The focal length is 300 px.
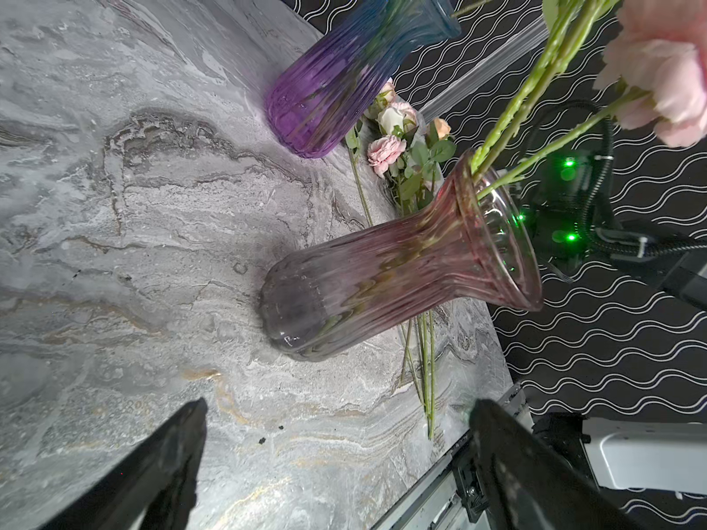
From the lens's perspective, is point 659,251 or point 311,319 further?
point 659,251

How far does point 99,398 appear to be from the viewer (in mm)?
181

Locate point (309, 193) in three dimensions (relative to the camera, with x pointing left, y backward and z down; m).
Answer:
(0.059, -0.386, -0.089)

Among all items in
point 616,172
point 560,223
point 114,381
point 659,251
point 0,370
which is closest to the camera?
point 0,370

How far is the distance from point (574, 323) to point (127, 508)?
0.777m

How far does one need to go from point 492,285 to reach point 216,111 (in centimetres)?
32.2

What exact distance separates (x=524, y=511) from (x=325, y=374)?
0.247 metres

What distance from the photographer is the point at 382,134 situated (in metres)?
0.557

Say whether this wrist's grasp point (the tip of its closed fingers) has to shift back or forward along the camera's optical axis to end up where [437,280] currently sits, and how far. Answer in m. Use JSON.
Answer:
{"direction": "forward", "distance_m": 0.084}

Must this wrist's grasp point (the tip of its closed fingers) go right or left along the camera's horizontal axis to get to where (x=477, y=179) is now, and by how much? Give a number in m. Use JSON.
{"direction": "right", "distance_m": 0.071}

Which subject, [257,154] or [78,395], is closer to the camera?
[78,395]

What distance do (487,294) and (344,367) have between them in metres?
0.211

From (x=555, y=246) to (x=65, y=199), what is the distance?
0.494m

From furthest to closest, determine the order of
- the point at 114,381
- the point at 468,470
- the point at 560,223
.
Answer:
the point at 468,470, the point at 560,223, the point at 114,381

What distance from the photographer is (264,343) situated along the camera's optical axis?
273 mm

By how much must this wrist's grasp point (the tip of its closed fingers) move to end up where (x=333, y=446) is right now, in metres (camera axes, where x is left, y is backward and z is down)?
(0.016, -0.196, 0.118)

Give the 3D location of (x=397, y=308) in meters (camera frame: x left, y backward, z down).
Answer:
(-0.030, -0.208, 0.028)

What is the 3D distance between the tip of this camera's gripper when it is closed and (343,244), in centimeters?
14.9

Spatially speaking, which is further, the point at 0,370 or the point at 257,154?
the point at 257,154

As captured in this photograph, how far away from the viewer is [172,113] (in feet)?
0.904

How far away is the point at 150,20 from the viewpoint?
289mm

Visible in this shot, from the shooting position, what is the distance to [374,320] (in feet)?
0.723

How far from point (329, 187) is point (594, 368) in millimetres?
627

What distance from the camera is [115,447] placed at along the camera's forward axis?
181mm

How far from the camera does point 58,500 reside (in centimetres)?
15.8

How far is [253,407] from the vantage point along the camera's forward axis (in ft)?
0.815

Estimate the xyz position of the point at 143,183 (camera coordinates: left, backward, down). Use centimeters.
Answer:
(17.4, -23.7, -6.3)
